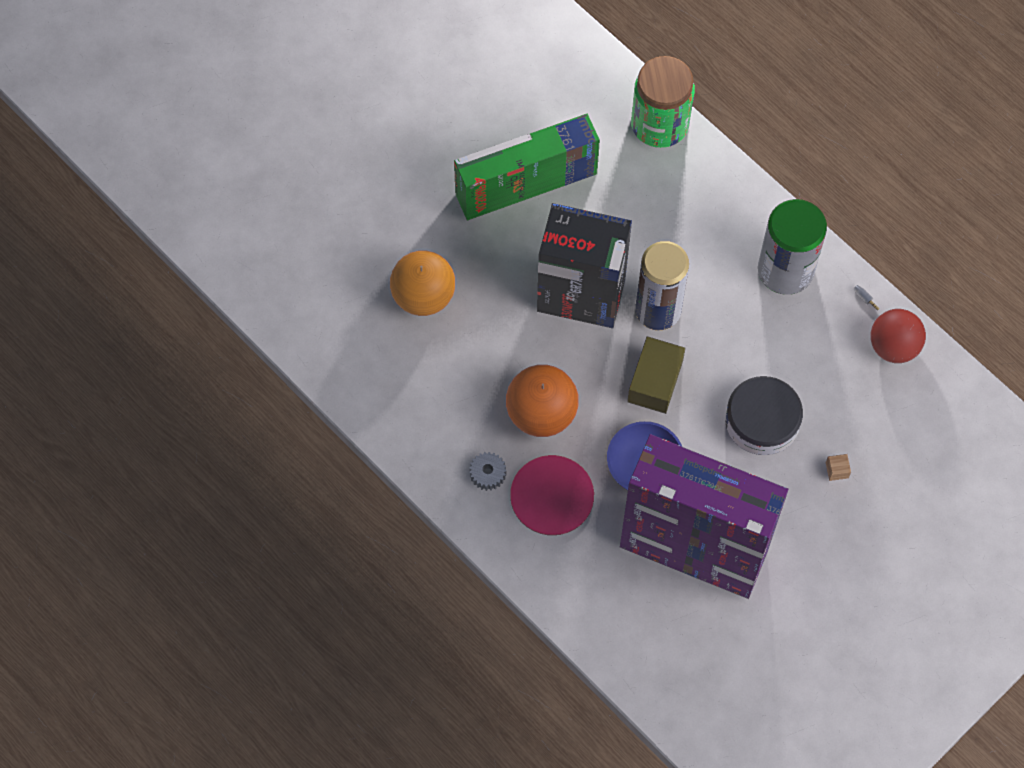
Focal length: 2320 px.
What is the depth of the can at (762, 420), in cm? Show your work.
True span ≈ 9.0 cm
Edge pixels: (754, 453), (773, 377)
Span in pixels = √((773 - 754)² + (453 - 377)²) = 78 px
Depth = focal length · true span / span in pixels = 2320 · 9.0 / 78 = 267.7 cm
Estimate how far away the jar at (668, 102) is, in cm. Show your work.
True span ≈ 6.7 cm
Edge pixels: (633, 98), (691, 105)
Span in pixels = √((691 - 633)² + (105 - 98)²) = 58 px
Depth = focal length · true span / span in pixels = 2320 · 6.7 / 58 = 268.0 cm
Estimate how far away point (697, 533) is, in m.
2.424
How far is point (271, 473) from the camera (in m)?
3.364
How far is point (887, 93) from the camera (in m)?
3.602
